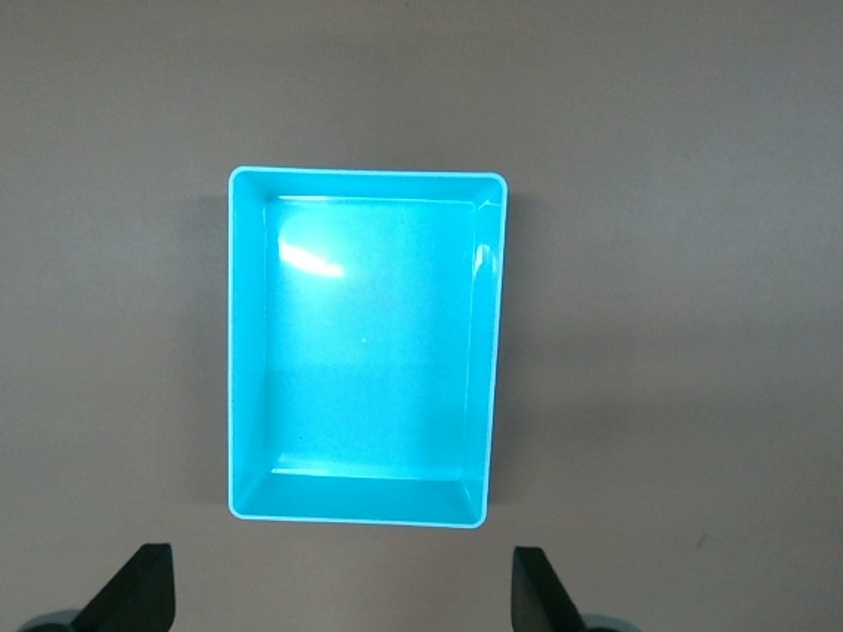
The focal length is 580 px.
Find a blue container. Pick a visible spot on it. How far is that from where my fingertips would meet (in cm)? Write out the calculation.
Where the fingertips would meet: pixel (342, 579), depth ≈ 16.4 cm
Blue container: pixel (365, 273), depth ≈ 60.7 cm
Forward = object depth - fingertip depth = 60.7 - 16.4 = 44.3 cm
Right of the fingertips ≈ -0.3 cm
Down from the fingertips ≈ -15.6 cm
Distance = sqrt(forward^2 + right^2 + down^2) = sqrt(44.3^2 + (-0.3)^2 + (-15.6)^2) = 47.0 cm
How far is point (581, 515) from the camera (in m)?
0.643
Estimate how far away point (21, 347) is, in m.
0.623
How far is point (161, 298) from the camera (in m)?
0.614
